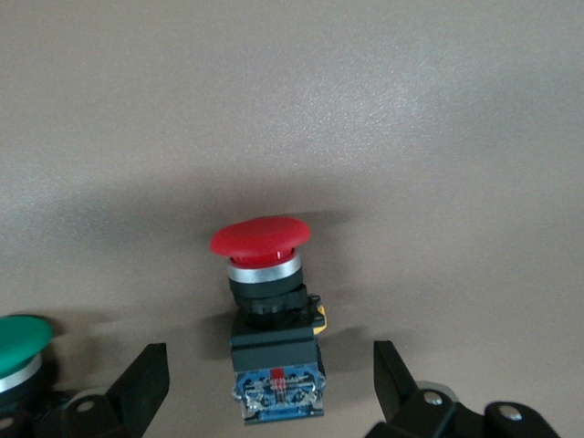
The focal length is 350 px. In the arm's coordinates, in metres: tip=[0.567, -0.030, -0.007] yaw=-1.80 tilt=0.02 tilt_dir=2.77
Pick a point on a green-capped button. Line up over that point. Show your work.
Green-capped button: pixel (25, 335)
Spot straight below the gripper: (270, 348)
Gap right in the picture ≈ -0.106 m
Gap up in the picture ≈ 0.013 m
Picture right, in the arm's axes = (cos(yaw), sin(yaw)) = (cos(-1.80), sin(-1.80)) = (-0.227, -0.974)
Picture up, in the arm's axes = (-sin(yaw), cos(yaw)) = (0.974, -0.227)
Move = gap right · picture right + gap up · picture up = -0.106 · (-0.227, -0.974) + 0.013 · (0.974, -0.227) = (0.037, 0.100) m
New position = tip + move = (0.567, -0.030) + (0.037, 0.100) = (0.604, 0.070) m
Length of the move = √(0.037² + 0.100²) = 0.107 m
Already lined up (within 0.02 m)? 0.107 ≥ 0.02, so no
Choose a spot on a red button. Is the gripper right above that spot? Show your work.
Red button: pixel (262, 242)
Spot straight below the gripper: (270, 348)
Gap right in the picture ≈ -0.002 m
Gap up in the picture ≈ 0.055 m
Picture right, in the arm's axes = (cos(yaw), sin(yaw)) = (cos(-1.80), sin(-1.80)) = (-0.227, -0.974)
Picture up, in the arm's axes = (-sin(yaw), cos(yaw)) = (0.974, -0.227)
Move = gap right · picture right + gap up · picture up = -0.002 · (-0.227, -0.974) + 0.055 · (0.974, -0.227) = (0.054, -0.011) m
New position = tip + move = (0.567, -0.030) + (0.054, -0.011) = (0.621, -0.041) m
Length of the move = √(0.054² + (-0.011)²) = 0.055 m
Lined up (within 0.02 m)? 0.055 ≥ 0.02, so no
